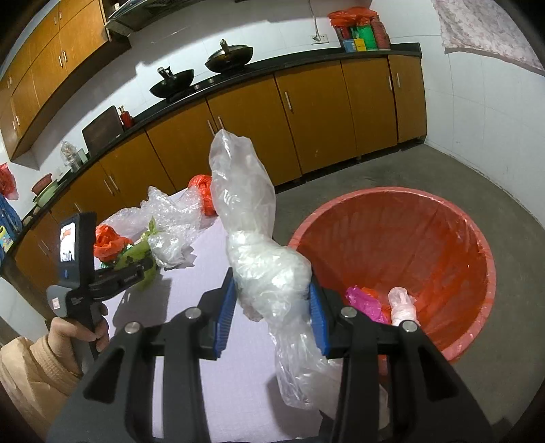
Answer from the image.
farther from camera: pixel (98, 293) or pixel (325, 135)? pixel (325, 135)
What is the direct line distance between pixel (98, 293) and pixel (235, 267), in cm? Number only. 18.0
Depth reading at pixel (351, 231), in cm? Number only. 32.8
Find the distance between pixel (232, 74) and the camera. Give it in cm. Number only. 105.5
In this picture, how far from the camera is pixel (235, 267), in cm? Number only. 11.0
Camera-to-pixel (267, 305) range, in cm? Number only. 9.9
